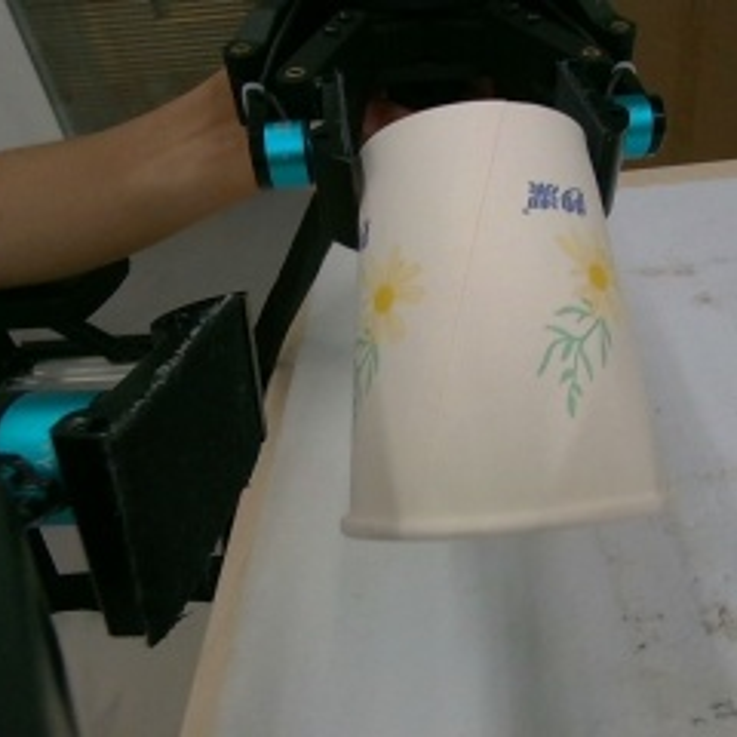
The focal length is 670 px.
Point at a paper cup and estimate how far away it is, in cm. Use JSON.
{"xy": [502, 440], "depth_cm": 12.2}
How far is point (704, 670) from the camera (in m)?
0.215
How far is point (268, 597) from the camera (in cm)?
25.3
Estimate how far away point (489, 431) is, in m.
0.122
